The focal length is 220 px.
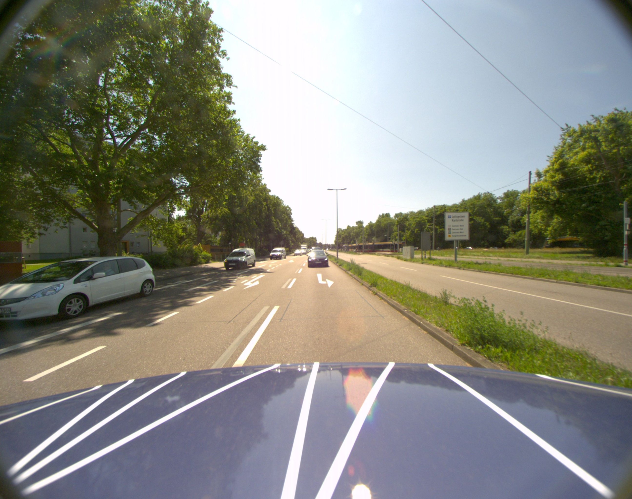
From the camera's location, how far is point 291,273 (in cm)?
1540

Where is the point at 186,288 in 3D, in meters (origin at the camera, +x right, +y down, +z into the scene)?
(-6.22, 1.72, 10.56)

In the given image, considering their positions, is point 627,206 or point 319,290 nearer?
point 319,290

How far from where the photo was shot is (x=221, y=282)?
39.6 feet

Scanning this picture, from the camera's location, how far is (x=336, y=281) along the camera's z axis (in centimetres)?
1110

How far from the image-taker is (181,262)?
786 inches

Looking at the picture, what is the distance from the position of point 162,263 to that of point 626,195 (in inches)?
1615

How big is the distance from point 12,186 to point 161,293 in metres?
12.9

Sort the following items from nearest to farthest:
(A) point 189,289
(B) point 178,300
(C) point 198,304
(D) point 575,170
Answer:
(C) point 198,304 < (B) point 178,300 < (A) point 189,289 < (D) point 575,170

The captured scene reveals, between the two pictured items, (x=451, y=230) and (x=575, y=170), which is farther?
(x=575, y=170)

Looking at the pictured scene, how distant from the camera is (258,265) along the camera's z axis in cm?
2358

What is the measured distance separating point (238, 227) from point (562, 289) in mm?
33370

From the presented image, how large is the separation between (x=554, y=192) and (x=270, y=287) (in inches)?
1275

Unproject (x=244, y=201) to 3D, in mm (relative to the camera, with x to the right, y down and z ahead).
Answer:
(-13762, -9598, 42230)

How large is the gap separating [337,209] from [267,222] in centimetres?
2377

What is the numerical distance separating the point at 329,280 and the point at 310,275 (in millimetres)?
2229

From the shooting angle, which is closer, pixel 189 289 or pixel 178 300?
pixel 178 300

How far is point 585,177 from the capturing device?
24086 millimetres

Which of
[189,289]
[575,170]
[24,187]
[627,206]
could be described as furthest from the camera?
[575,170]

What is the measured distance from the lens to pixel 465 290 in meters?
8.67

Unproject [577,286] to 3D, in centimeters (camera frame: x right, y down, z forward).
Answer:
(1054, 139, 900)

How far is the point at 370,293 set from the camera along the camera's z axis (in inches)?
304

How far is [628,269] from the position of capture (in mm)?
14333
